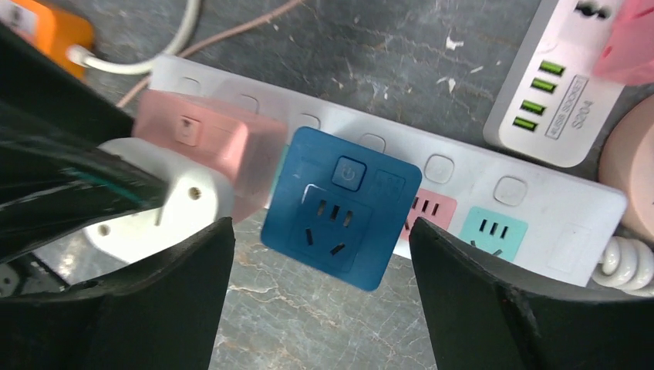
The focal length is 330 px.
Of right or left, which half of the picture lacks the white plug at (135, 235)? Right.
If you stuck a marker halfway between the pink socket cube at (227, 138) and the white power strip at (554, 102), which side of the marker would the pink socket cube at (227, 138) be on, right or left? Left.
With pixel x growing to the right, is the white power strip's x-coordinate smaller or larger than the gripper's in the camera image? Larger.
